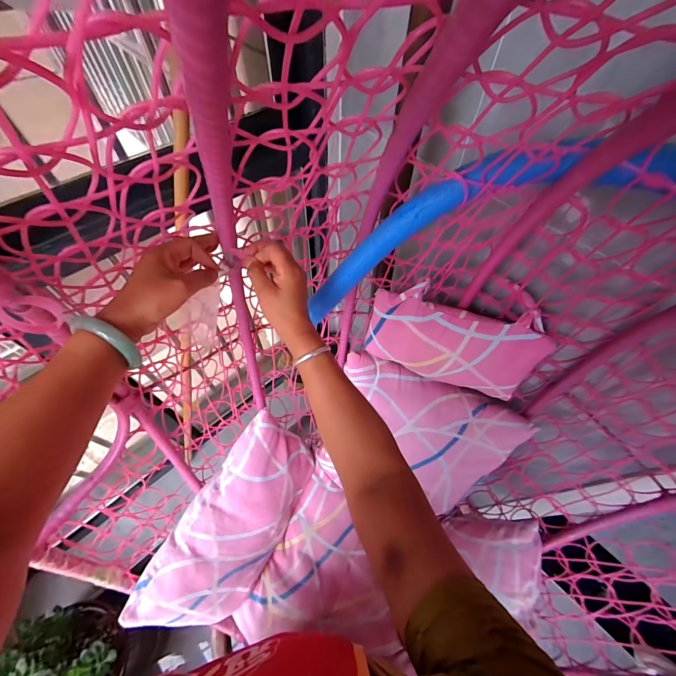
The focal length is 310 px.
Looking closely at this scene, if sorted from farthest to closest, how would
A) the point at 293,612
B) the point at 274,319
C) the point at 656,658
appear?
1. the point at 293,612
2. the point at 656,658
3. the point at 274,319

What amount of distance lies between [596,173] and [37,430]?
1.570ft

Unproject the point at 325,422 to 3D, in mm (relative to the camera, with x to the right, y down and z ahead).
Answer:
(-14, 100, 365)

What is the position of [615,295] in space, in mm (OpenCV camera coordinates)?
(373, -56, 415)

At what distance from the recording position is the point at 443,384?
2.322ft

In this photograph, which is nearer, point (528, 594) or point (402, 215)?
point (402, 215)

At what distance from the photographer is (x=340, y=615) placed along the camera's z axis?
671 millimetres

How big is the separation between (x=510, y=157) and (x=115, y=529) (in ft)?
2.670

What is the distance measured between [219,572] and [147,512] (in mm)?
187

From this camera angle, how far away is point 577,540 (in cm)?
60.8

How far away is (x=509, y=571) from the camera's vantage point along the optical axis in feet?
1.950

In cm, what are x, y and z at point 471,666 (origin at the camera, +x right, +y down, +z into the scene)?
(7.8, 19.2, 17.7)

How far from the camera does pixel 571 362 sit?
55.9 centimetres

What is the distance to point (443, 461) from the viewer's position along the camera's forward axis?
702 millimetres

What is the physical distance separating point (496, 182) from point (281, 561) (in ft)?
2.718

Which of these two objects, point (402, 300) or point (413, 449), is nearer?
point (402, 300)

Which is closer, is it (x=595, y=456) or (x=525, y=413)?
(x=595, y=456)

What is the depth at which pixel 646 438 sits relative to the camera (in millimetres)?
493

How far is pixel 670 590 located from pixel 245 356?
832mm

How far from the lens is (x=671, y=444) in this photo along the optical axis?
1.495 ft

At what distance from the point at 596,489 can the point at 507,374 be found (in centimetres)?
27.7

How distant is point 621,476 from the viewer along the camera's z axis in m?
0.550

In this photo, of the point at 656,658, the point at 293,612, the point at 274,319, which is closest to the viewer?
the point at 274,319
